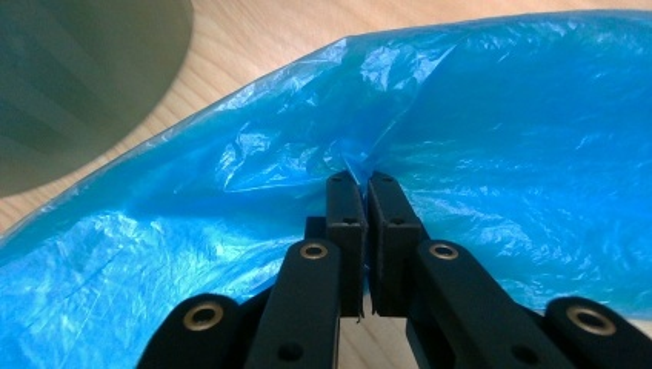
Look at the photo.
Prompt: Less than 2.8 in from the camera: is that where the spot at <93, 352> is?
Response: Nope

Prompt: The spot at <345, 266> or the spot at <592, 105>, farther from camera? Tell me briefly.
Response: The spot at <592, 105> is more distant.

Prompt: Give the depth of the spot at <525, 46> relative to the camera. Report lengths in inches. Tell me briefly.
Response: It's 5.1 in away.

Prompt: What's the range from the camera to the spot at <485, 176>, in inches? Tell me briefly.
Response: 5.0 in.

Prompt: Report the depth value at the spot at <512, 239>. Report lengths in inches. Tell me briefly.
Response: Approximately 4.2 in.

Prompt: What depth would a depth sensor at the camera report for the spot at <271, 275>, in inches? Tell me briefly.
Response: Somewhere near 4.4 in.

